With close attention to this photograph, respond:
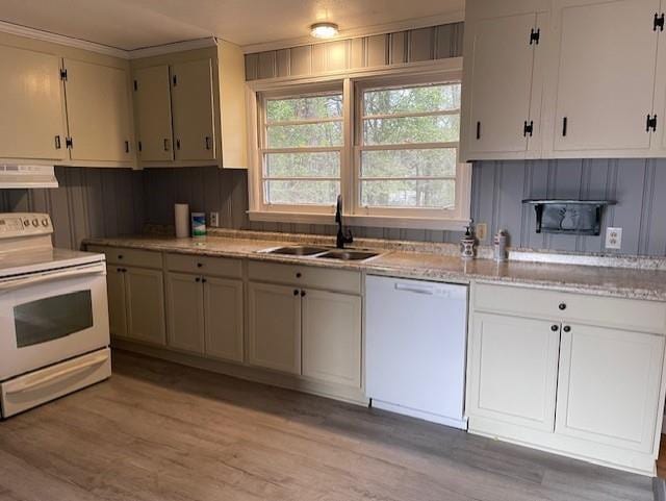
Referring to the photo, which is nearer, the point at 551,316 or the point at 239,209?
the point at 551,316

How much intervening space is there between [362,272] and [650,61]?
5.67 feet

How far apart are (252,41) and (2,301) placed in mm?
2338

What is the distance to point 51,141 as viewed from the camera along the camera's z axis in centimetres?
328

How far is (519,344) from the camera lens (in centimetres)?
234

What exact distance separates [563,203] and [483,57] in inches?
35.8

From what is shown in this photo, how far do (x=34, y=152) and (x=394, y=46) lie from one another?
2.52m

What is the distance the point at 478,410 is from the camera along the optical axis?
2.50 metres

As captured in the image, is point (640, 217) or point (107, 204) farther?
point (107, 204)

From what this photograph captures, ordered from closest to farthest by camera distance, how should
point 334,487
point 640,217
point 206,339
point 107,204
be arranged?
1. point 334,487
2. point 640,217
3. point 206,339
4. point 107,204

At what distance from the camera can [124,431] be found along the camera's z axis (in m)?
2.57

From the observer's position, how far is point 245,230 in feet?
12.4

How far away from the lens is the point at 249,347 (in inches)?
124

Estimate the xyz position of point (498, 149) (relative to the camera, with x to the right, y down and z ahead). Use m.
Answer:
(0.90, -0.55, 2.54)

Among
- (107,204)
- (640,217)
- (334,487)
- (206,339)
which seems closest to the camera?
(334,487)

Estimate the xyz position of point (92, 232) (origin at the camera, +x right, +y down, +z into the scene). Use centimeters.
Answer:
(-198, -15, 387)

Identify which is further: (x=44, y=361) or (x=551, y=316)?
(x=44, y=361)

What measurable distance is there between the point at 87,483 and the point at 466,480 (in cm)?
173

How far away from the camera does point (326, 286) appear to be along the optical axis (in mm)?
2826

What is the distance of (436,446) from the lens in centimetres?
243

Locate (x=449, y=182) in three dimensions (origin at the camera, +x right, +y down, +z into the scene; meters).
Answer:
(0.76, -0.44, 3.07)

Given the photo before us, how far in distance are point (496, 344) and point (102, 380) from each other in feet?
8.45

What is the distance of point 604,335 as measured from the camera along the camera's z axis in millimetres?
2158
